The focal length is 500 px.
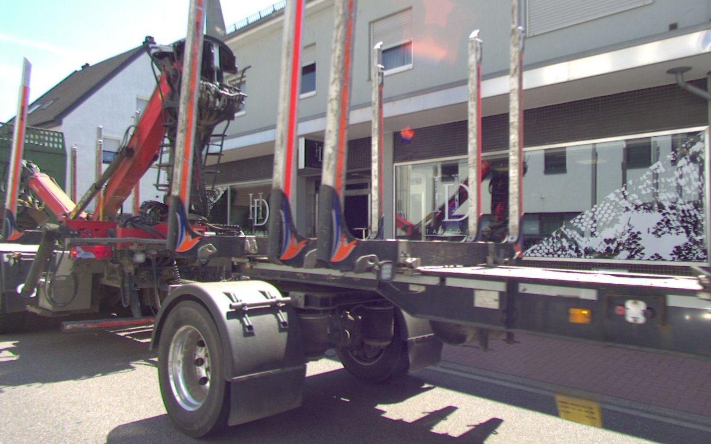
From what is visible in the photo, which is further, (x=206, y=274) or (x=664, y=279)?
(x=206, y=274)

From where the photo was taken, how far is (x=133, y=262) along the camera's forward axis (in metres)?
5.34

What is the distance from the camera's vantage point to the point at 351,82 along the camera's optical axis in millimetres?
2589

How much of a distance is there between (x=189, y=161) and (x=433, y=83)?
4787 millimetres

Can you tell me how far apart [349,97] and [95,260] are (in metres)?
4.42

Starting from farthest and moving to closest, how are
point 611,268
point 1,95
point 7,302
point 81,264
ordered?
1. point 1,95
2. point 7,302
3. point 81,264
4. point 611,268

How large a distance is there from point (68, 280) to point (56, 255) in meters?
0.76

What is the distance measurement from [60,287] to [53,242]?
2.80 ft

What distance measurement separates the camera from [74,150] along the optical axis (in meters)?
12.2

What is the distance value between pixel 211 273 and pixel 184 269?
52 cm

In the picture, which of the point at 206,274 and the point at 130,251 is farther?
the point at 206,274

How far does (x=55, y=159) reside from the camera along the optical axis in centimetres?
1193

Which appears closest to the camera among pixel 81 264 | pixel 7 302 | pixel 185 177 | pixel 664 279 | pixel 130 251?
pixel 664 279

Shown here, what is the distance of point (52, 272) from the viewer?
5811 millimetres

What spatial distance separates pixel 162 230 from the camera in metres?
5.68

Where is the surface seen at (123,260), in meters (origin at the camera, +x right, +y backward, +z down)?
(-2.30, -5.09, 0.37)

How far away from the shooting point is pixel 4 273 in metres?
7.60

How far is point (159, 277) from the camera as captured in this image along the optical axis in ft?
18.6

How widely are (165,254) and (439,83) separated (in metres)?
4.13

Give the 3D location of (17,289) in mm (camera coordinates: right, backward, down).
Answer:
(-4189, -6446, 806)

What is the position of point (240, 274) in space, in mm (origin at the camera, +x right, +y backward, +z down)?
(-1544, -6873, 683)

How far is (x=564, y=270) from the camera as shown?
9.23ft

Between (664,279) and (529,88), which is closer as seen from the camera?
(664,279)
